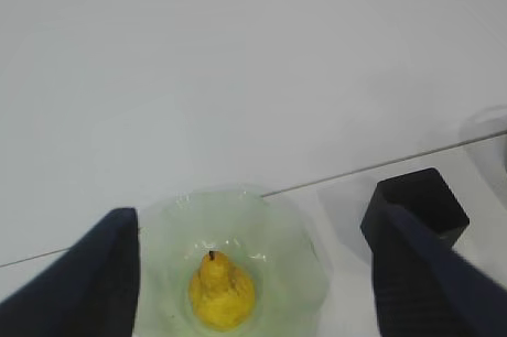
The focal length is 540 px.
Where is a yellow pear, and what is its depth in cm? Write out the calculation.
Pixel: (222, 291)
Edge pixels: (195, 273), (247, 316)
Size in pixels = √((247 − 195)² + (316 − 273)²) = 67 px
True size ≈ 6.9 cm
Depth = focal length × true size ÷ size in pixels = 540 × 6.9 ÷ 67 = 55.6 cm
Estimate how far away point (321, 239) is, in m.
0.667
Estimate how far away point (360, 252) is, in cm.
65.7
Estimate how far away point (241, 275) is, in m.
0.580
